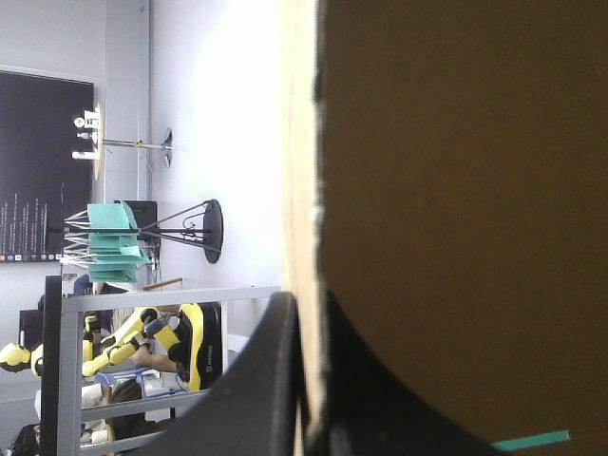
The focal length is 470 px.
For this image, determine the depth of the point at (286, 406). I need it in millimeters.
~71 mm
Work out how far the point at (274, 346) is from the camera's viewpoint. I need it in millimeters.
~89 mm
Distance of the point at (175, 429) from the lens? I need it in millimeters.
~64 mm
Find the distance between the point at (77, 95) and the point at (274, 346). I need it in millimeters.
~4063 mm
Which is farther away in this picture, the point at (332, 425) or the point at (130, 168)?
the point at (130, 168)
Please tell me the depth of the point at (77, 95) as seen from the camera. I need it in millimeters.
~3667 mm
